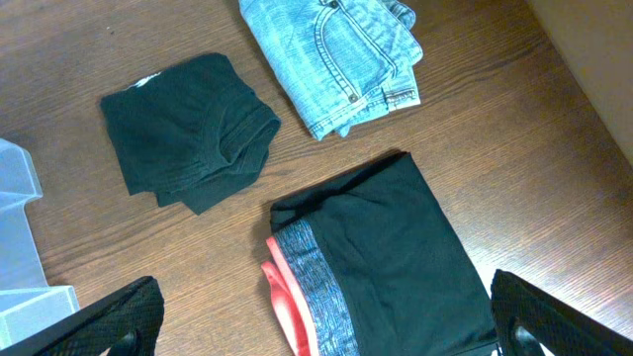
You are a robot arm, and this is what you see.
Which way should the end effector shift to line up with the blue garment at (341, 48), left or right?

right

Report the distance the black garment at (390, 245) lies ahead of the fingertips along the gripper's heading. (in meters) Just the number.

0.205

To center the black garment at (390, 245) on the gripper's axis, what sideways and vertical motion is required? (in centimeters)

right by 7.9, down by 13.4

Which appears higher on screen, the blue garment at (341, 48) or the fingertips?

the blue garment at (341, 48)

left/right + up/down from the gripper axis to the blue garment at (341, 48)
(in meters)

right by 0.029, up by 0.053

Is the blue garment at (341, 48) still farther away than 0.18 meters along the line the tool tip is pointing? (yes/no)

yes

